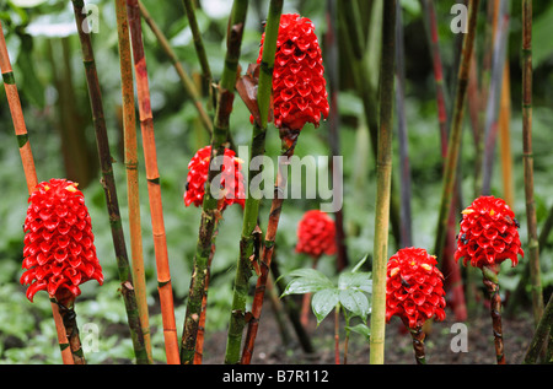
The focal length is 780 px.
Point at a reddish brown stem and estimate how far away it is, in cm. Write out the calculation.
Location: (495, 312)
Opposite edges: (488, 268), (502, 363)
Apparent span = √((502 - 488)² + (363 - 268)²) = 96 px
Actual span ≈ 12.2 cm
Depth = focal length × actual span / apparent span = 780 × 12.2 / 96 = 99.1 cm
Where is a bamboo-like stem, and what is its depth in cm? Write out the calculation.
Location: (268, 242)
Opposite edges: (246, 362), (290, 131)
Apparent span = √((290 - 246)² + (362 - 131)²) = 235 px
Actual span ≈ 28.5 cm
Depth = focal length × actual span / apparent span = 780 × 28.5 / 235 = 94.6 cm
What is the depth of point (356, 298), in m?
0.996
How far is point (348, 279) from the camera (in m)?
1.054
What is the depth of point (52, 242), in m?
0.899
